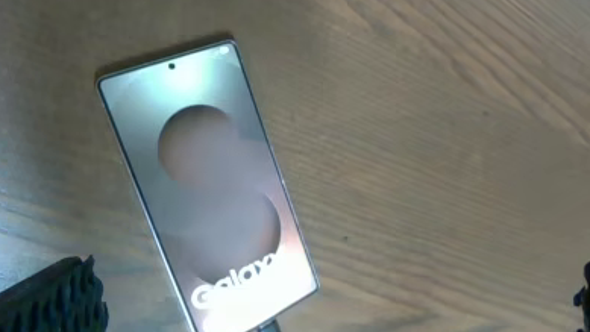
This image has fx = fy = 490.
How far should you strafe to line up with the phone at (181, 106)? Round it. Answer in a sentence. Answer: I need to move sideways to line up with the phone, and the move is 0.09 m to the left.
Find the depth of the phone. Round it. Answer in a sentence. Answer: In camera coordinates, the phone has a depth of 0.27 m.
